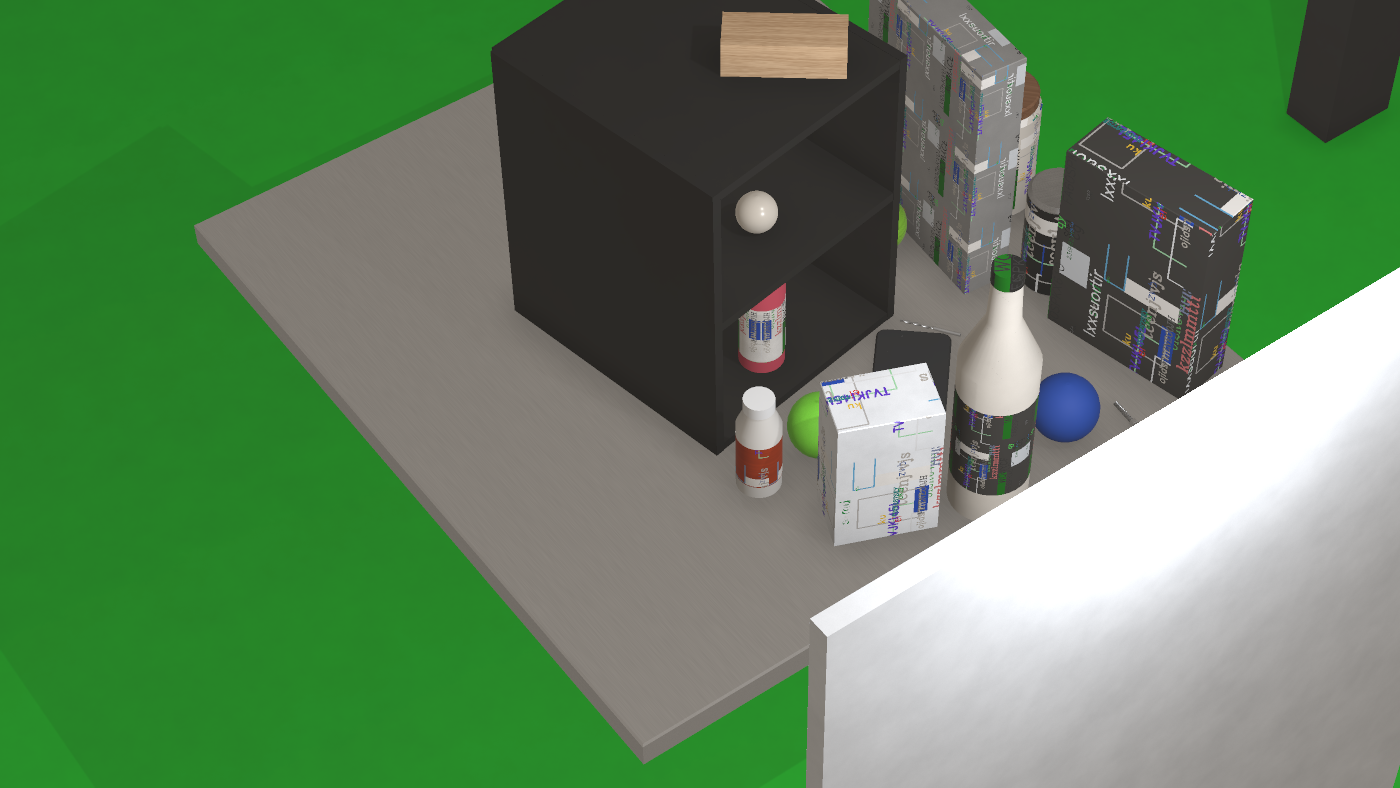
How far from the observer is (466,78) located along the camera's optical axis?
402.3 cm

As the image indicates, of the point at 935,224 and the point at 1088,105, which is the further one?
the point at 1088,105

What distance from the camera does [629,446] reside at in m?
2.619

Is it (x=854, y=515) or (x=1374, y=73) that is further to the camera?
(x=1374, y=73)

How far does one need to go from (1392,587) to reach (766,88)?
0.727 m

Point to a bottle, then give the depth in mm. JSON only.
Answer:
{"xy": [758, 444], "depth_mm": 2516}

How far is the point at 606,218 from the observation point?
8.229 feet

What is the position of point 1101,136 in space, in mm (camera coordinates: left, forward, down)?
(-377, 2567, -242)

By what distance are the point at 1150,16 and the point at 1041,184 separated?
1500 millimetres

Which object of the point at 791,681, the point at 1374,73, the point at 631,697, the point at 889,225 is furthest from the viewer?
the point at 1374,73

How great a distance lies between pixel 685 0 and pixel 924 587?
791 millimetres

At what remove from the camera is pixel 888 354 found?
2683mm

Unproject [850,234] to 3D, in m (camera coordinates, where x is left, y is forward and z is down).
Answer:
(-0.148, 2.687, -0.157)

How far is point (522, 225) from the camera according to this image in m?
2.631

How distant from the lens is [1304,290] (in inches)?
145.92

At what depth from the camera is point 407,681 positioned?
329.1cm

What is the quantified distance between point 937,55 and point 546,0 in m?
1.636

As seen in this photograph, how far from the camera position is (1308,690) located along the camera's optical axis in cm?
252.1
